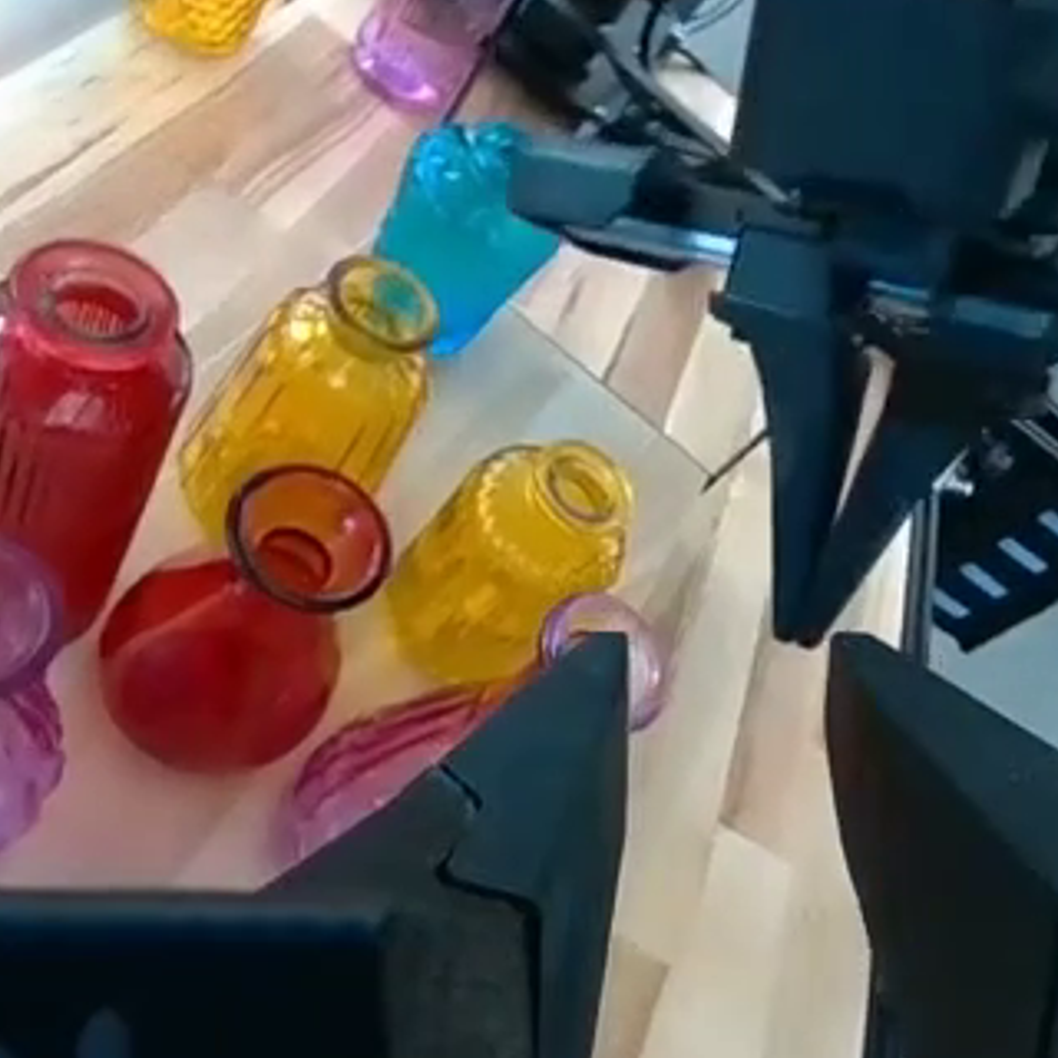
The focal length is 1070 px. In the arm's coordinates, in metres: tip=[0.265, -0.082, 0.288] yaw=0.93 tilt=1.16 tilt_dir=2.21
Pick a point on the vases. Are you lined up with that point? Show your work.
Vases: at (246, 600)
Where the gripper would land, going straight down: below the picture
Gap right in the picture: about -0.020 m
Gap up in the picture: about 0.112 m
Picture right, in the arm's axes = (cos(yaw), sin(yaw)) = (cos(0.93), sin(0.93)) = (0.598, 0.802)
Picture up, in the arm's axes = (-sin(yaw), cos(yaw)) = (-0.802, 0.598)
Move = gap right * picture right + gap up * picture up = -0.020 * (0.598, 0.802) + 0.112 * (-0.802, 0.598) = (-0.102, 0.051) m
Goal = tip + move = (0.265, -0.082) + (-0.102, 0.051) = (0.163, -0.031) m
Length of the move = sqrt((-0.102)^2 + 0.051^2) = 0.114 m
Lined up (within 0.02 m)? 0.114 >= 0.02, so no
